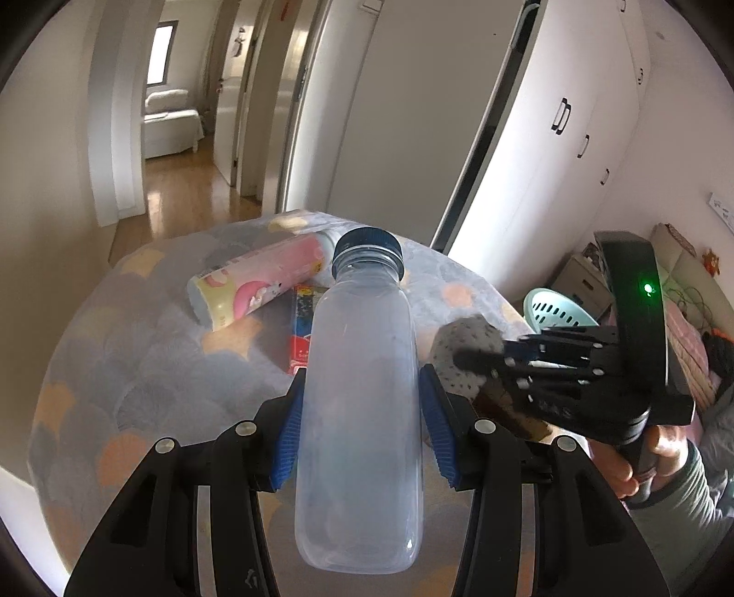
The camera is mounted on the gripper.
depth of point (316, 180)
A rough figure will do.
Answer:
Approximately 1016 millimetres.
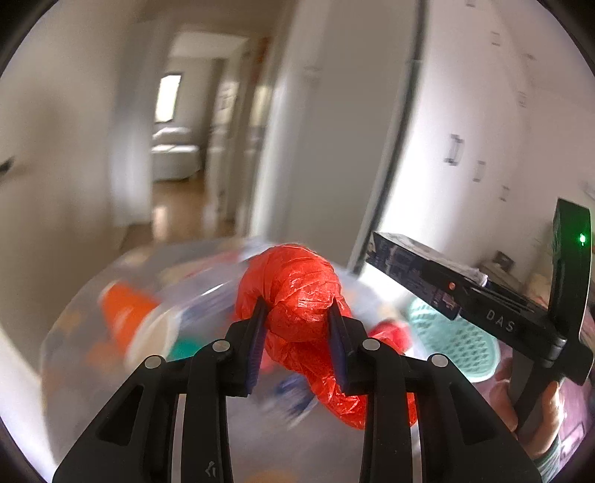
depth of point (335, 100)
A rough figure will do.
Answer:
Approximately 800 millimetres.
